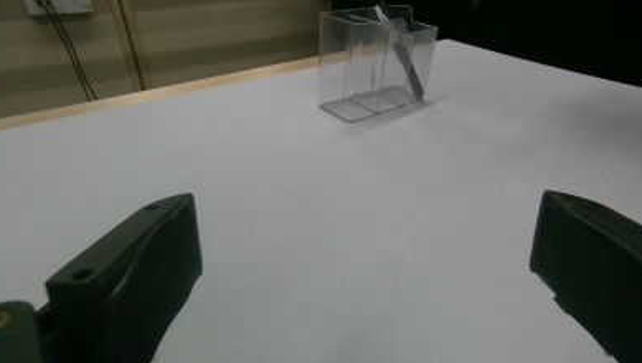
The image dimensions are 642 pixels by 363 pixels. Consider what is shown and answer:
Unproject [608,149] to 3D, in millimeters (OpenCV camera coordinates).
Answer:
(291, -33, 353)

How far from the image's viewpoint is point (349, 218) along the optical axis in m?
0.256

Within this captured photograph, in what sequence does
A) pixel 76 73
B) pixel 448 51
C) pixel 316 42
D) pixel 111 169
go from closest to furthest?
pixel 111 169 → pixel 448 51 → pixel 76 73 → pixel 316 42

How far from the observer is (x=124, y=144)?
33.1 centimetres

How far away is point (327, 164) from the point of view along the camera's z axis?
31.4 centimetres

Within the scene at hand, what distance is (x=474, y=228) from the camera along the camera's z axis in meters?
0.250

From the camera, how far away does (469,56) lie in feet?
1.995

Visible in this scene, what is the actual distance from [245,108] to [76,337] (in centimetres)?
36.7

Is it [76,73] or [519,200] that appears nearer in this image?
[519,200]

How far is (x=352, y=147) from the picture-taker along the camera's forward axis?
0.339 meters

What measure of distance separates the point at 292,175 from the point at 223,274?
11.1cm

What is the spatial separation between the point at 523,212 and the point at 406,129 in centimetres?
14.8

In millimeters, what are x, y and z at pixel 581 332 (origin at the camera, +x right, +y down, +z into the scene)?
(138, 80, 184)

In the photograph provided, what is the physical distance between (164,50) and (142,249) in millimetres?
1534

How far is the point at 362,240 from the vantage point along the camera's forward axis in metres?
0.238

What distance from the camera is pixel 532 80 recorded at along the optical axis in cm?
52.2

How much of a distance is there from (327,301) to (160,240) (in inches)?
5.52

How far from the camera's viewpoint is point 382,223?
0.828 ft

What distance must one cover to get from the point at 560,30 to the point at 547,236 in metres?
0.928

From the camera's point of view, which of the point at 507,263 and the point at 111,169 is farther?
the point at 111,169

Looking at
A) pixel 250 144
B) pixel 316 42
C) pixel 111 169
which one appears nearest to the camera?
pixel 111 169

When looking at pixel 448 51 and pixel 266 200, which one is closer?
pixel 266 200

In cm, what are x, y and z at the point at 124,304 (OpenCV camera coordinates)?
(-3.4, 2.1, 6.2)
